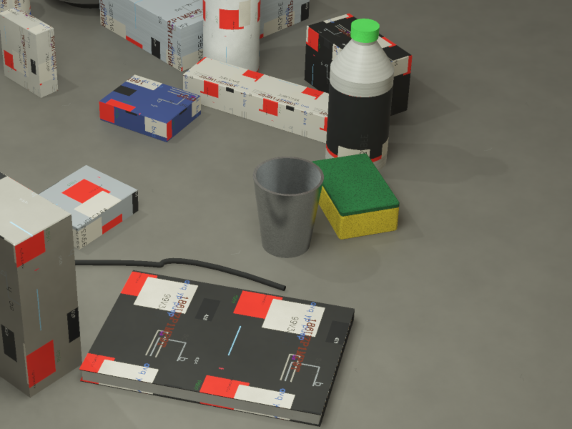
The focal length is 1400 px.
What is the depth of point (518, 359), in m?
1.306
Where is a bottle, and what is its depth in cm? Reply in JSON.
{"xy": [360, 96], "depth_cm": 149.3}
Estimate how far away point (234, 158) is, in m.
1.571
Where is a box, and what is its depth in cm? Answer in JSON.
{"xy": [28, 51], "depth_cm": 164.1}
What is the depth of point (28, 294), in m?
1.183
